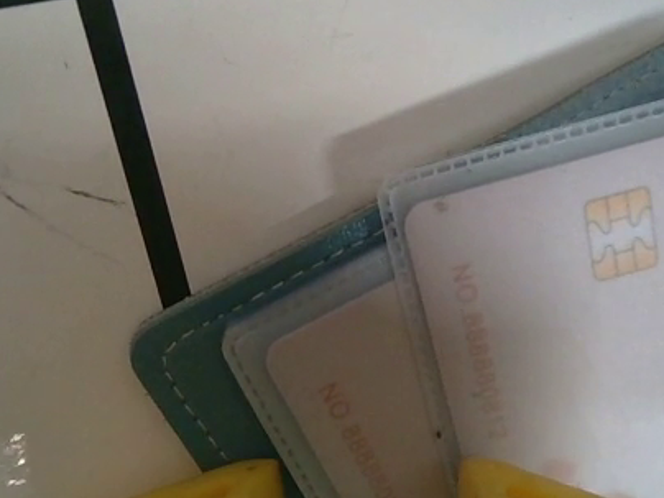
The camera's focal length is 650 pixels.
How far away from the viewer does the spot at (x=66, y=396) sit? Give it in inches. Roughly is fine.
Its depth is about 3 in.

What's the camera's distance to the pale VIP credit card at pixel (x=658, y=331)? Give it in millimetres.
Roughly 87 mm.

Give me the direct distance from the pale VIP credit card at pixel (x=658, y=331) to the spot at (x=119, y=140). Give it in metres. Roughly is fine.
Straight line: 0.07 m.

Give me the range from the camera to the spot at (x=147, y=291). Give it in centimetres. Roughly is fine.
Maybe 9 cm.

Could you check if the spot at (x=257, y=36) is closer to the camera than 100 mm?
yes

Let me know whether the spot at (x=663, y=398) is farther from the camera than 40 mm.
yes

